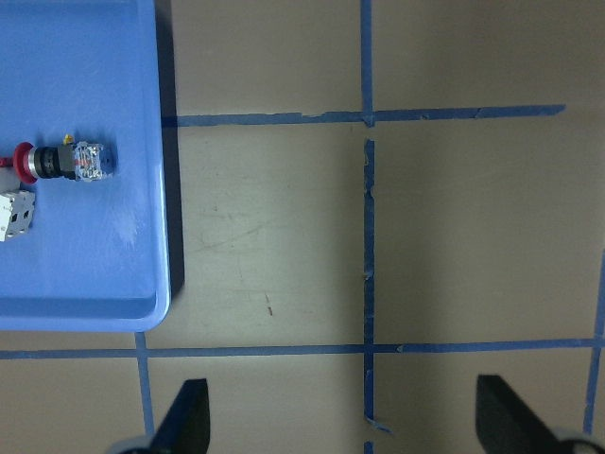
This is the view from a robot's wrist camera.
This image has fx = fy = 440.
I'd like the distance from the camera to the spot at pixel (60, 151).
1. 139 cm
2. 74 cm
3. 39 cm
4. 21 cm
3
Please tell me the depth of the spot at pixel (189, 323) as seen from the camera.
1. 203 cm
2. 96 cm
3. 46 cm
3
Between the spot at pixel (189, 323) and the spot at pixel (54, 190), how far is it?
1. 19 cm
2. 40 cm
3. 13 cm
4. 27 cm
1
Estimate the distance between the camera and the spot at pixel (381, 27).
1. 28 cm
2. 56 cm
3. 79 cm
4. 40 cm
4
